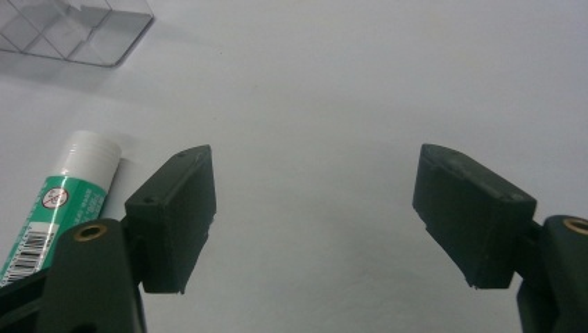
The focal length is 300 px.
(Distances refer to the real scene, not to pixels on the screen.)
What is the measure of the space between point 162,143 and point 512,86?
19.8 centimetres

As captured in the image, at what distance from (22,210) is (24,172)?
0.025 metres

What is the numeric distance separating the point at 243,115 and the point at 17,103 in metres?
0.157

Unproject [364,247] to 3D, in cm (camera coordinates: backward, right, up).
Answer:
(-13.2, 3.1, -3.5)

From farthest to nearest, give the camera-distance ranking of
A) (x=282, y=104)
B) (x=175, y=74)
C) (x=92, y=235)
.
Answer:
(x=175, y=74), (x=282, y=104), (x=92, y=235)

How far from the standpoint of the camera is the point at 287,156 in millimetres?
158

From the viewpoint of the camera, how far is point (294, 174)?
15.3 centimetres

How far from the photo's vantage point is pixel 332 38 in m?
0.200

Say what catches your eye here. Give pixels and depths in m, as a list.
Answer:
- green-and-white glue stick [63,201]: 0.131 m

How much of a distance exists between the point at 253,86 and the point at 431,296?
0.145m

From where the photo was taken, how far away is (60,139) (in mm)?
179

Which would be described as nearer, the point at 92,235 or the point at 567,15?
the point at 92,235

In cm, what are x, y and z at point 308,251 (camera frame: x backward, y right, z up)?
(-13.3, 0.7, -3.7)

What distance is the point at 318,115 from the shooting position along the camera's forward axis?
0.169m

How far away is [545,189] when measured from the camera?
0.137 m

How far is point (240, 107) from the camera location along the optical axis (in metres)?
0.178

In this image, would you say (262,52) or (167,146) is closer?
(167,146)

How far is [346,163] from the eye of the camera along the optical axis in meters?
0.153
